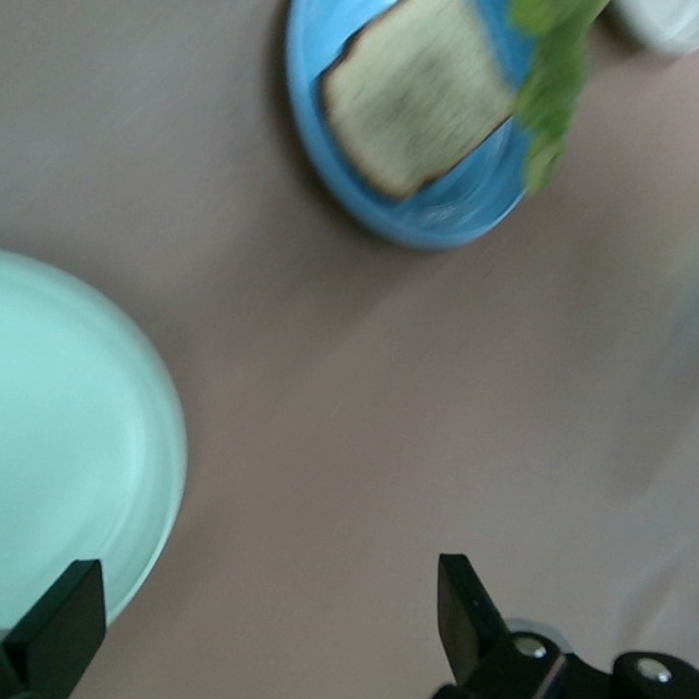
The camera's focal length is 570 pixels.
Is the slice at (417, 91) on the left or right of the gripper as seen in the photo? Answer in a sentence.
Compared with the jaws, the slice at (417, 91) is off to the right.

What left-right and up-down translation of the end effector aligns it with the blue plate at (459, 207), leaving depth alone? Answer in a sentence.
The in-plane displacement between the gripper axis and the blue plate at (459, 207) amounts to 11.2 centimetres right and 14.3 centimetres up.

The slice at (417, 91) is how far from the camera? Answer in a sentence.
In camera coordinates, the slice at (417, 91) has a depth of 33.5 centimetres.

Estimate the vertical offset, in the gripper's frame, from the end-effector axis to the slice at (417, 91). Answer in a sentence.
For the arm to point straight at the slice at (417, 91), its up/down shift in gripper coordinates is 20.4 centimetres up.

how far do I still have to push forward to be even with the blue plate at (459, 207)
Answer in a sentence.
Counting only the direction the gripper points, the blue plate at (459, 207) is ahead of the jaw tips by 23.3 centimetres.

